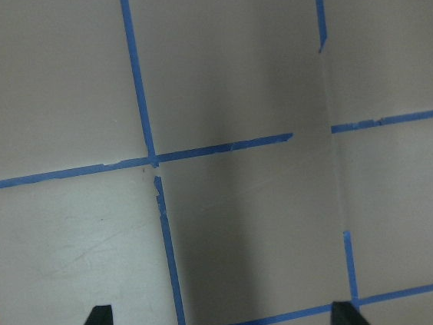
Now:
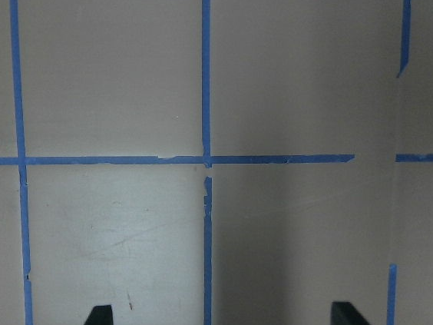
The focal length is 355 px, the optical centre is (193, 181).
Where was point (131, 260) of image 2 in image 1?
[94, 273]
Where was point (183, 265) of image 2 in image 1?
[147, 268]
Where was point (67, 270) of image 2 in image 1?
[30, 295]
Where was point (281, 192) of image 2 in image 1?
[230, 179]
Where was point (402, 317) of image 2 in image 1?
[365, 279]
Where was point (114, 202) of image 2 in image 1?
[67, 217]
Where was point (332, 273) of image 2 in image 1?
[292, 249]
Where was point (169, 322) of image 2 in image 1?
out of view
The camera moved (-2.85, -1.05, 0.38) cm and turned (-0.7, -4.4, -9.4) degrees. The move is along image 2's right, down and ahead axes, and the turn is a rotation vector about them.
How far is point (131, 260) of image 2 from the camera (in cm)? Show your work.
Match in image 1: (94, 273)
Lens distortion: small
Corrected for the turn = (94, 273) rotated by (0.7, 4.4, 9.4) degrees = (110, 252)
Disparity in x = 110 - 131 = -21 px
Pixels from centre = 110 - 193 = -83 px
Depth = (focal length × move right - pixels from centre × move ahead) / disparity = (355 × (-2.85) - (-83) × 0.38) / (-21) = (-1011.75 - (-31.54)) / (-21) = -980.21 / (-21) = 46.7 cm
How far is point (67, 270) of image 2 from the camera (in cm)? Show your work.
Match in image 1: (30, 295)
Lens distortion: small
Corrected for the turn = (30, 295) rotated by (0.7, 4.4, 9.4) degrees = (47, 262)
Disparity in x = 47 - 67 = -20 px
Pixels from centre = 47 - 193 = -146 px
Depth = (focal length × move right - pixels from centre × move ahead) / disparity = (355 × (-2.85) - (-146) × 0.38) / (-20) = (-1011.75 - (-55.48)) / (-20) = -956.27 / (-20) = 47.8 cm
